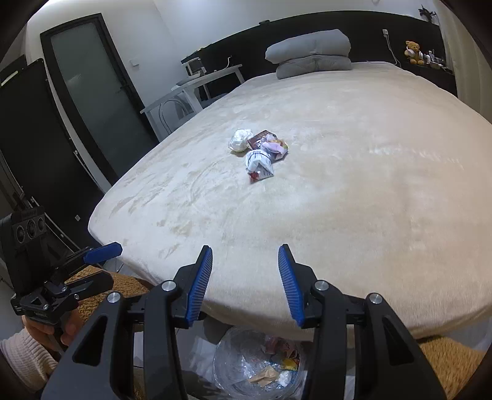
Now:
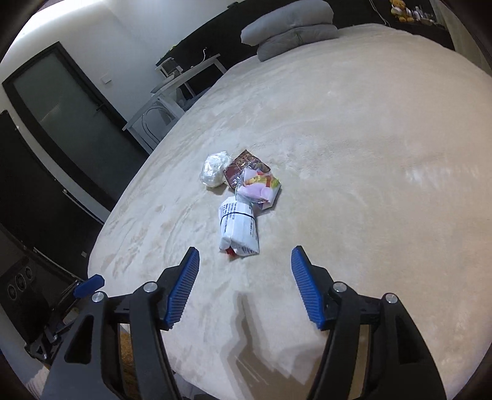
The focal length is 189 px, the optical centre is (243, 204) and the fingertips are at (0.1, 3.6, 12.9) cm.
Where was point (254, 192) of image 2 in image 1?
[272, 146]
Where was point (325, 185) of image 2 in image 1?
[316, 152]
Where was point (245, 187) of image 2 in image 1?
[267, 142]
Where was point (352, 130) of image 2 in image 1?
[339, 127]
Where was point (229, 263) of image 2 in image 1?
[250, 185]
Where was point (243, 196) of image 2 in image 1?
[265, 147]
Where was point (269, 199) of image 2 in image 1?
[281, 152]
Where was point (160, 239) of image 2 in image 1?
[187, 181]
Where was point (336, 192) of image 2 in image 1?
[323, 155]
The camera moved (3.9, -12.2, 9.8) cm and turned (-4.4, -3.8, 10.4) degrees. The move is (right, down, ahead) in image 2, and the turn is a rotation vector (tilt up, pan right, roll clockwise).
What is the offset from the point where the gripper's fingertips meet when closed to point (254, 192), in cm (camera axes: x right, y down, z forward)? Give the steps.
Match in image 1: (272, 146)
Lens distortion: small
Corrected for the turn = (272, 146) rotated by (4.4, 3.8, -10.4) degrees = (273, 123)
Shift in y = 123 - 192 = -69 px
Pixels from centre = 123 - 204 = -81 px
Depth = (focal length · move down - pixels from centre · move ahead) / shift = (189 · (-12.2) - (-81) · 9.8) / (-69) = (-2305.8 - (-793.8)) / (-69) = -1512 / (-69) = 21.9 cm
Right of the camera = (x - centre x) · depth / focal length = (254 - 243) · 21.9 / 189 = 1.3 cm
Down from the camera = (y - centre y) · depth / focal length = (192 - 204) · 21.9 / 189 = -1.4 cm
From the fingertips = (right, down, depth) - fingertips = (1.3, -1.4, 21.9) - (0.1, 3.6, 12.9) = (1.2, -5.0, 9.0) cm
Between the fingers? no
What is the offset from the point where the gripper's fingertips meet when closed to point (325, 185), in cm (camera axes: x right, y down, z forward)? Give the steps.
Match in image 1: (316, 152)
Lens distortion: too large to triangulate
Estimated depth ≈ 19.4 cm
Right of the camera ≈ 9.0 cm
Down from the camera ≈ -2.1 cm
From the fingertips = (right, down, depth) - fingertips = (9.0, -2.1, 19.4) - (0.1, 3.6, 12.9) = (8.9, -5.7, 6.5) cm
Between the fingers? no
